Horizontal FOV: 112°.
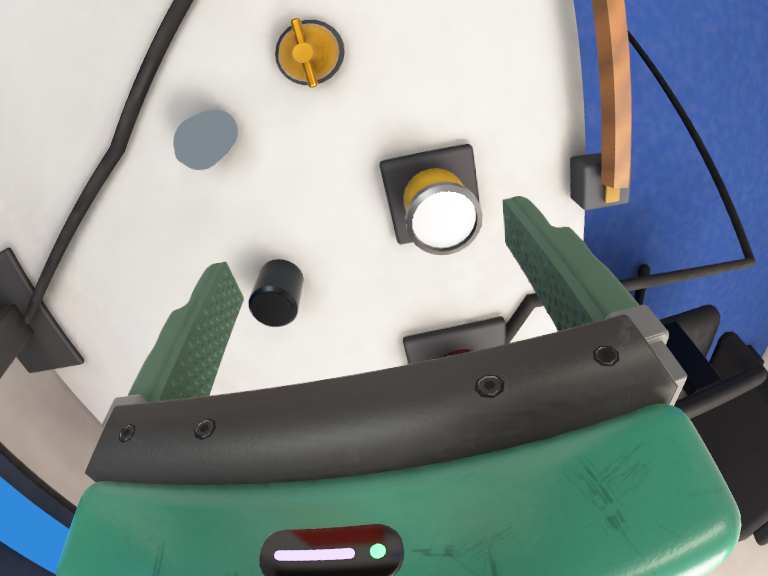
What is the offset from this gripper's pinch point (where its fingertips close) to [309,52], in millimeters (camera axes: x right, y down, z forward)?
(-49, -164, 106)

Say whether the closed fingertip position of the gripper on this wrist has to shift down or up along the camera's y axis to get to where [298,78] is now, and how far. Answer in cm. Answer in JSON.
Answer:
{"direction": "up", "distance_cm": 15.9}

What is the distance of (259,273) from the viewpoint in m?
0.406

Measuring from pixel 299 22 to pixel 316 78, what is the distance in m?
0.049

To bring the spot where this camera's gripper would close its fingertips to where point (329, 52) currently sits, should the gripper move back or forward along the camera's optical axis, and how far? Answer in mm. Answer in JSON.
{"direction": "forward", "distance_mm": 120}

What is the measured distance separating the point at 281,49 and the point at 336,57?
0.046 m

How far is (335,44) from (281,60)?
0.046m

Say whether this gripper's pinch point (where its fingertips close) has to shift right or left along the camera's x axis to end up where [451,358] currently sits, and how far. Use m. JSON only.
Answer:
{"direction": "right", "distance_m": 0.019}

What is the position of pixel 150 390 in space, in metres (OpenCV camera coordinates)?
(-0.065, 0.028, 0.093)

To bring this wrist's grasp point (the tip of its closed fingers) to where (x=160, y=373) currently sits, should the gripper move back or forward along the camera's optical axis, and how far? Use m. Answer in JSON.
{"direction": "back", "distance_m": 0.053}

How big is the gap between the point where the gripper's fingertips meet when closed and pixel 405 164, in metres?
0.223

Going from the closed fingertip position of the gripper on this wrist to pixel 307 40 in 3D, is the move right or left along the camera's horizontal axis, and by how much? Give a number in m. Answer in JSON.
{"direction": "left", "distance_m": 0.051}

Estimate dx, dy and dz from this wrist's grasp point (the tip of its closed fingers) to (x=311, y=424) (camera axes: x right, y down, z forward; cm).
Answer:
(-0.4, 3.7, -9.1)

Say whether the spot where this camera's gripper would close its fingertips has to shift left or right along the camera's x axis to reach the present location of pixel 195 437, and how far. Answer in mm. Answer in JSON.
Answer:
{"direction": "left", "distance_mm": 26}

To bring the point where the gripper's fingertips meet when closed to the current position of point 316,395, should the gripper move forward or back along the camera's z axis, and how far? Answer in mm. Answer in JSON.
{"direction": "back", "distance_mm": 86}

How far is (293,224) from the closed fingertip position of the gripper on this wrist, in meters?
0.260

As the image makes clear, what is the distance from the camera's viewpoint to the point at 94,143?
0.318m

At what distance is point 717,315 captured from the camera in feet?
2.914

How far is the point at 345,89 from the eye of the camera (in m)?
0.319

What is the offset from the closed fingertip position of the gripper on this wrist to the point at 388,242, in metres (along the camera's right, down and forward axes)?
(0.012, -0.033, 0.258)
